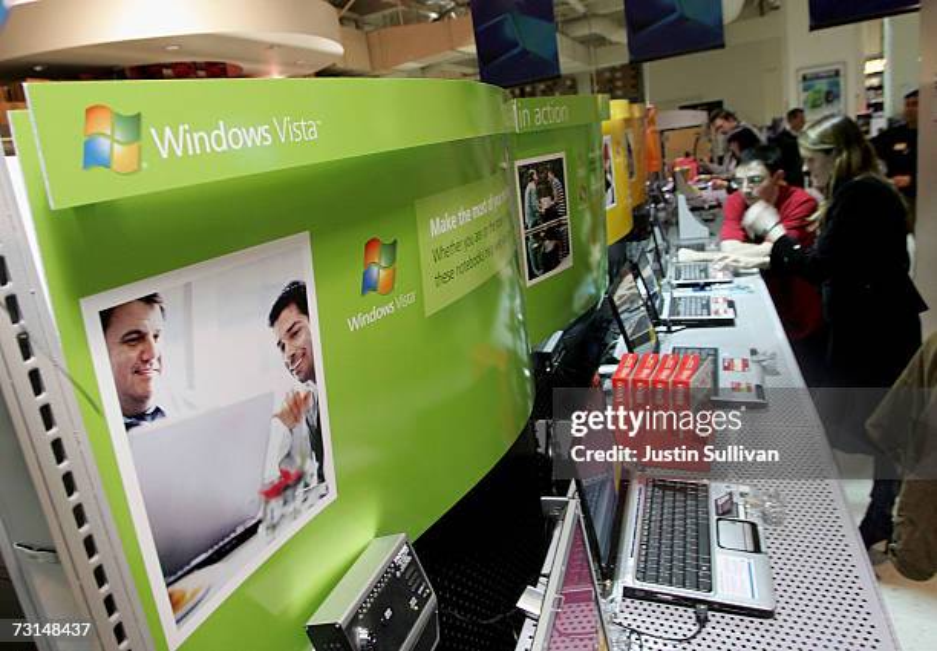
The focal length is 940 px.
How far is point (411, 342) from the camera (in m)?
1.313
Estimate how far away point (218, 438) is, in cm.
106.5
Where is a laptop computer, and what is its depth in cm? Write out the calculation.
Pixel: (675, 539)
Edge pixels: (577, 490), (773, 587)
Apparent span = sqrt((773 - 577)^2 + (587 - 490)^2) = 219 px
Real span ≈ 40.5 cm
Distance from the camera = focal length * real span / apparent span = 940 * 40.5 / 219 = 173.8 cm
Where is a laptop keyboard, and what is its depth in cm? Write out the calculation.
Pixel: (675, 536)
Edge pixels: (674, 481), (677, 587)
Apparent span = sqrt((677 - 674)^2 + (587 - 481)^2) = 106 px
Real span ≈ 20.0 cm
Distance from the camera = focal length * real span / apparent span = 940 * 20.0 / 106 = 177.4 cm
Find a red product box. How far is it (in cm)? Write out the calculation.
Pixel: (642, 394)
Edge pixels: (636, 449), (648, 353)
Apparent span = sqrt((648 - 636)^2 + (449 - 353)^2) = 97 px
Real span ≈ 20.3 cm
Distance from the camera = focal length * real span / apparent span = 940 * 20.3 / 97 = 196.7 cm
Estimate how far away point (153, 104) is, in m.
0.964
